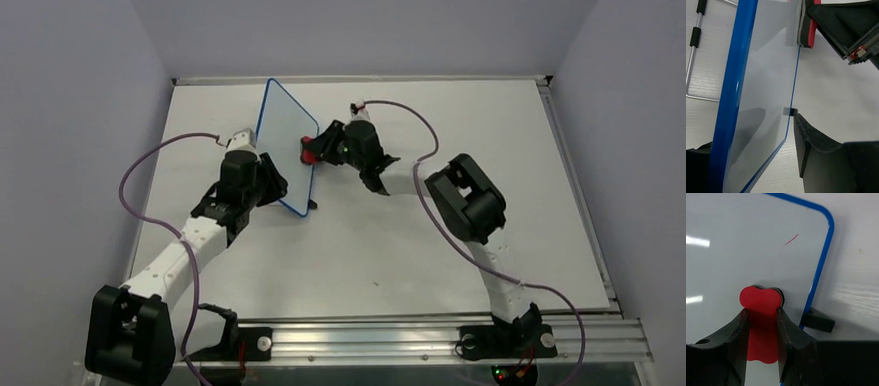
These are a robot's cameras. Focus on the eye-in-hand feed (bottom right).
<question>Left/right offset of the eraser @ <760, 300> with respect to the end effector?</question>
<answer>0.2 centimeters to the left</answer>
